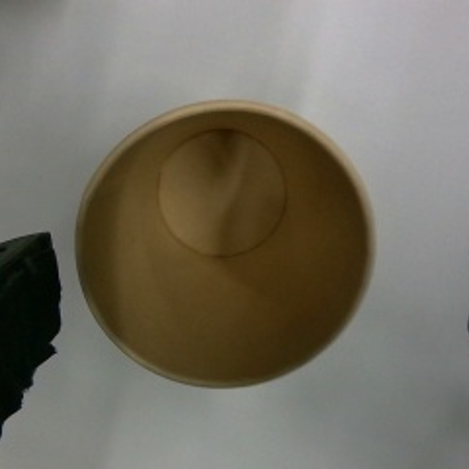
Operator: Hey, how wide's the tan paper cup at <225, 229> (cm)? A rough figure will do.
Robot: It measures about 7 centimetres.
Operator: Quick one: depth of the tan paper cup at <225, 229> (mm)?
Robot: Somewhere near 180 millimetres.
